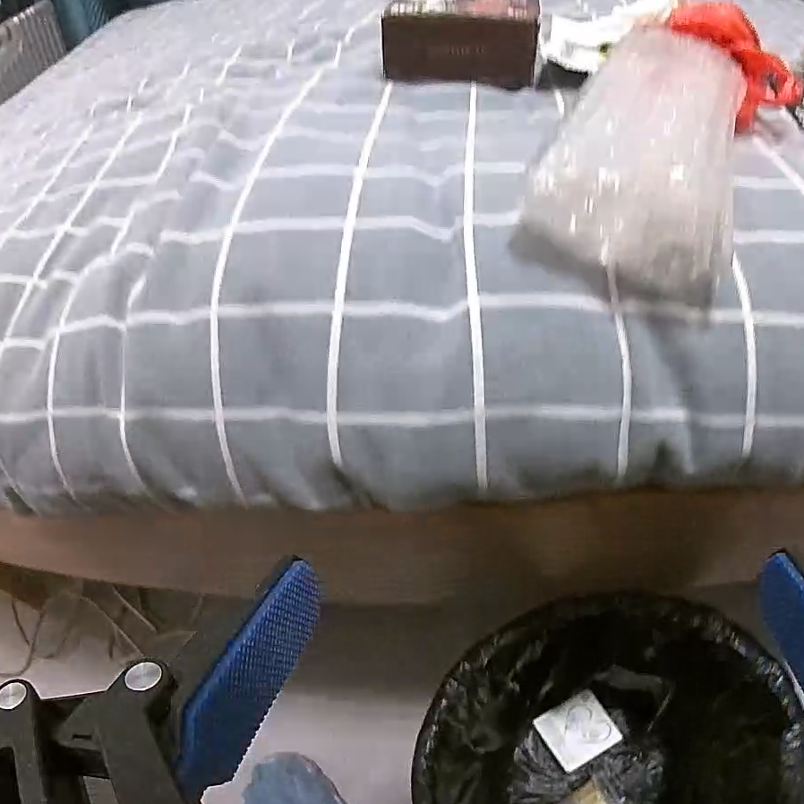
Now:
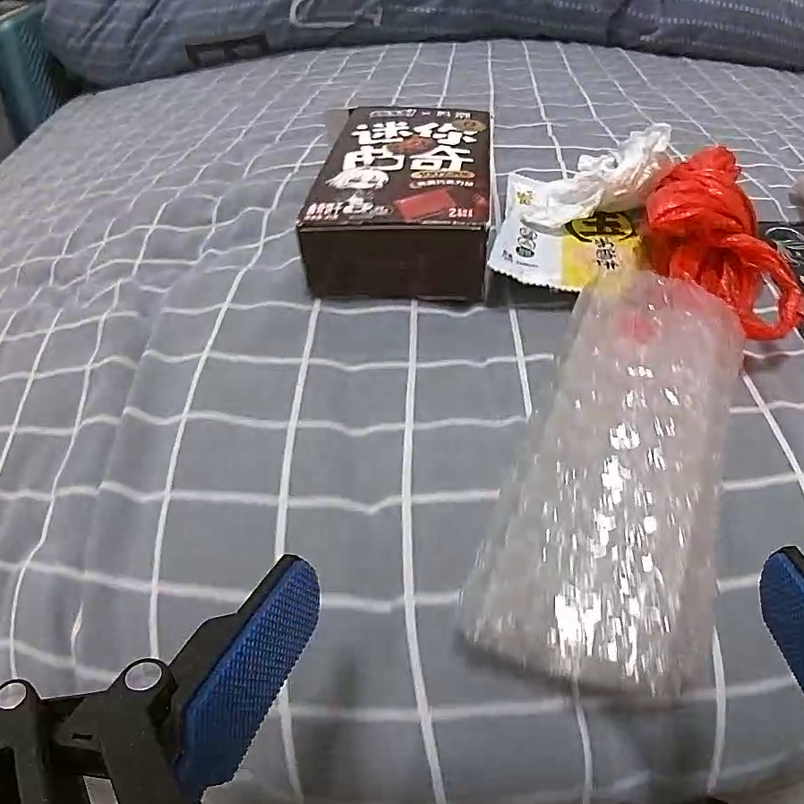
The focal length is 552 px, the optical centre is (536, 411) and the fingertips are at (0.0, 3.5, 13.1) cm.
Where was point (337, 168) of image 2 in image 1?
out of view
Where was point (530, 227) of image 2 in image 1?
[571, 45]
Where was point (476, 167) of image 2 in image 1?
out of view
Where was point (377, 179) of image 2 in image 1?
out of view
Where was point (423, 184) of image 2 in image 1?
out of view
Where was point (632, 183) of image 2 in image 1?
[657, 17]
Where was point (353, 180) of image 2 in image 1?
out of view
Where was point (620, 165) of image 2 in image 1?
[646, 5]
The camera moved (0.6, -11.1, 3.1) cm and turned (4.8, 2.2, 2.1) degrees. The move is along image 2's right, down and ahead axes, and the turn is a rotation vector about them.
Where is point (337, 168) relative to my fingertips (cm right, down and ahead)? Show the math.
Same point in image 1: out of view, so can't triangulate
Estimated depth ≈ 25.4 cm
Right of the camera ≈ -10.4 cm
Down from the camera ≈ -12.7 cm
Offset = (right, down, depth) − fingertips = (-10.4, -12.7, 25.4) − (0.0, 3.5, 13.1) = (-10.4, -16.2, 12.3) cm
Between the fingers? no
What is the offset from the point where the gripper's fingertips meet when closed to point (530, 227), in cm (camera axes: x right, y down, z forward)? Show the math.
Same point in image 1: (571, 45)
Lens distortion: too large to triangulate
Estimated depth ≈ 29.0 cm
Right of the camera ≈ -0.3 cm
Down from the camera ≈ -10.1 cm
Offset = (right, down, depth) − fingertips = (-0.3, -10.1, 29.0) − (0.0, 3.5, 13.1) = (-0.3, -13.6, 15.9) cm
Between the fingers? no
